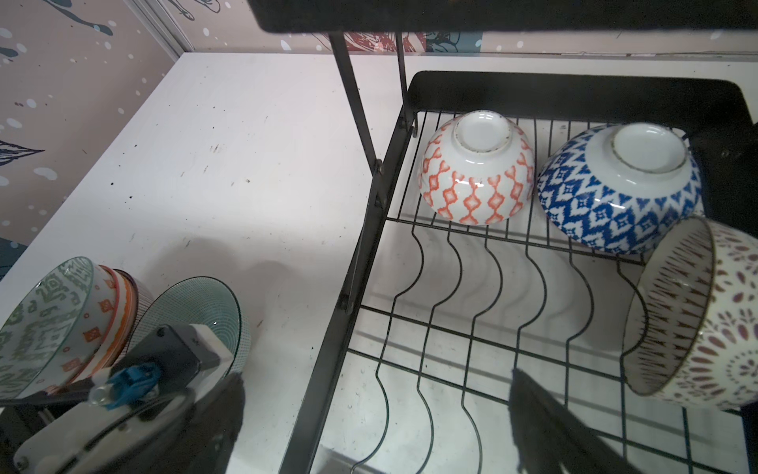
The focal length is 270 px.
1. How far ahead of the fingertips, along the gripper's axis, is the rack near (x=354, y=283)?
11.6 cm
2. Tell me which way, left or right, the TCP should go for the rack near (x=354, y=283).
left
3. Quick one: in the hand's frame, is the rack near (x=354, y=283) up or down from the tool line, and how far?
down: 4.3 cm
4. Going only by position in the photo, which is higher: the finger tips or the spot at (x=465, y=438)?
the finger tips
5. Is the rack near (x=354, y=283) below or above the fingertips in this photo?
above
